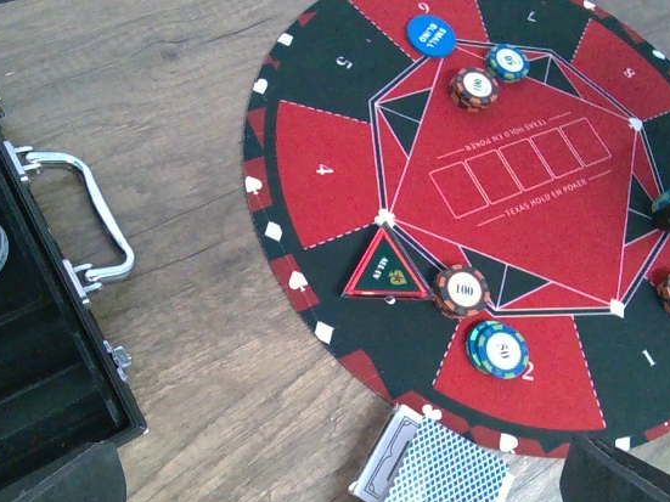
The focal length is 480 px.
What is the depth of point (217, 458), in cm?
29.9
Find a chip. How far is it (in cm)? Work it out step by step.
Location: (507, 61)
Edge pixels: (493, 48), (522, 77)
Size in pixels = √((522 − 493)² + (77 − 48)²) = 41 px
Real size ≈ 3.9 cm
Depth = focal length × real size ÷ size in pixels = 480 × 3.9 ÷ 41 = 45.7 cm
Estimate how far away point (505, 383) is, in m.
0.350
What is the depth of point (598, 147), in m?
0.444
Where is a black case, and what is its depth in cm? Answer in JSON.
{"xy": [37, 389], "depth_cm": 28.0}
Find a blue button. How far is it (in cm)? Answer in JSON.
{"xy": [431, 35], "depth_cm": 44.5}
